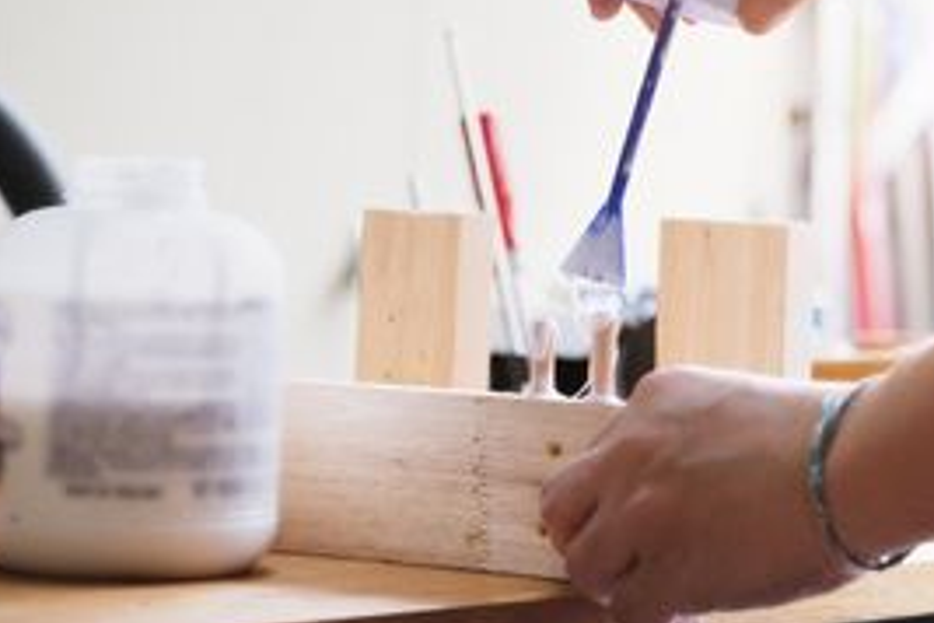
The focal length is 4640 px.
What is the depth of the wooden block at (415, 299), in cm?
162.5
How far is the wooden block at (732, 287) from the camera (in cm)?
162.3
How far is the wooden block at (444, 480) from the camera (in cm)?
152.1
